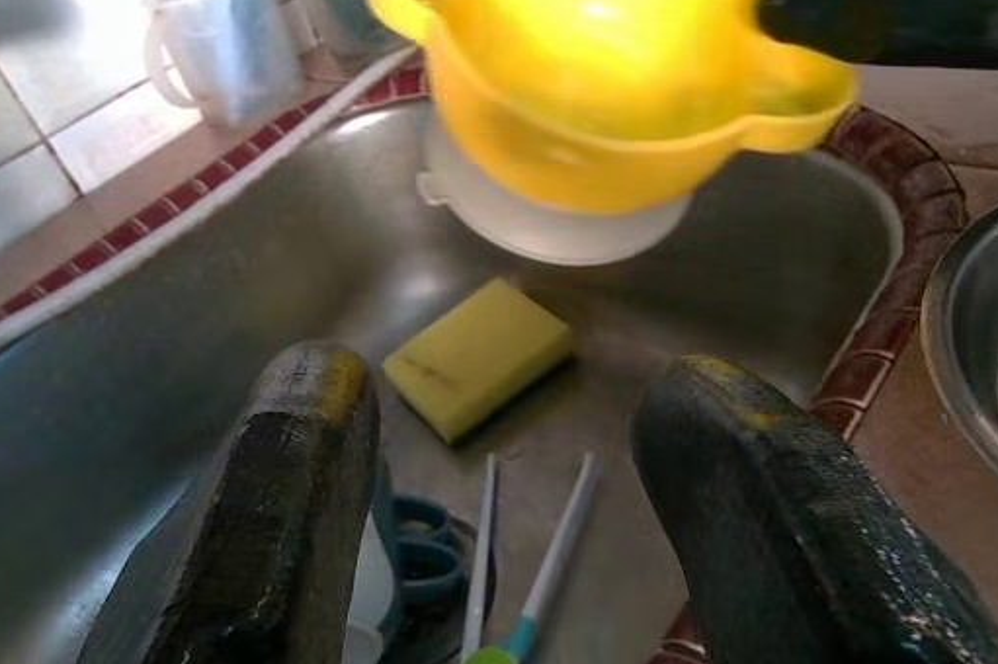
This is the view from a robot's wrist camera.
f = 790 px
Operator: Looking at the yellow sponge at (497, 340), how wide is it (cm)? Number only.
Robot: 9.5
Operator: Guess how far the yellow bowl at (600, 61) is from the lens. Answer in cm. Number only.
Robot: 25.6
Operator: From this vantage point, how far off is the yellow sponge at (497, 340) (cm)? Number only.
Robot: 46.6
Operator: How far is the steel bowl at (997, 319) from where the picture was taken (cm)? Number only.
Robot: 18.5
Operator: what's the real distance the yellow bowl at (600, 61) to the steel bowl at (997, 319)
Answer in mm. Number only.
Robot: 136
